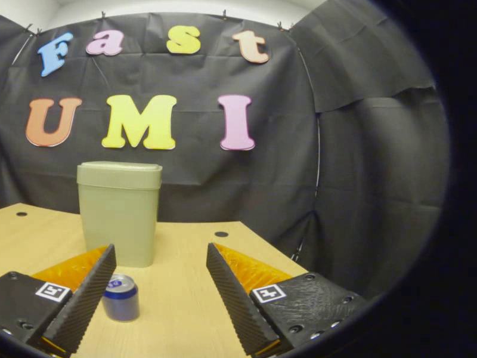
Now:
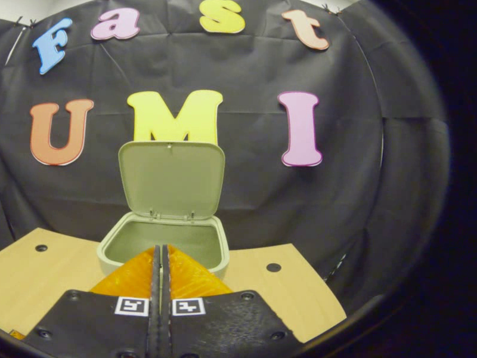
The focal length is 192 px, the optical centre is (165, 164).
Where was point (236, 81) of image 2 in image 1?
[188, 89]
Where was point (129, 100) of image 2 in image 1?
[108, 100]
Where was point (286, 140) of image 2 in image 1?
[223, 130]
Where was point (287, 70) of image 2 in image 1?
[228, 80]
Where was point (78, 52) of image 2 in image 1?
[74, 62]
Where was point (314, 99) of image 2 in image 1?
[247, 100]
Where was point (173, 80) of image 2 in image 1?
[142, 88]
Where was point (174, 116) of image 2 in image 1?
[140, 113]
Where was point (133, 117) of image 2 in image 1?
[110, 113]
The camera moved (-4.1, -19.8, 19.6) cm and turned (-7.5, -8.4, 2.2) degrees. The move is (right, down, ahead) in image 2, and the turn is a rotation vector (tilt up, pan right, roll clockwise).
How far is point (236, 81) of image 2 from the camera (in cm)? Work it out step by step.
Match in image 1: (188, 89)
Lens distortion: too large to triangulate
Estimated depth ≈ 59.2 cm
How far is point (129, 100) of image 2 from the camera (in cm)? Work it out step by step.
Match in image 1: (108, 100)
Lens distortion: too large to triangulate
Estimated depth ≈ 66.9 cm
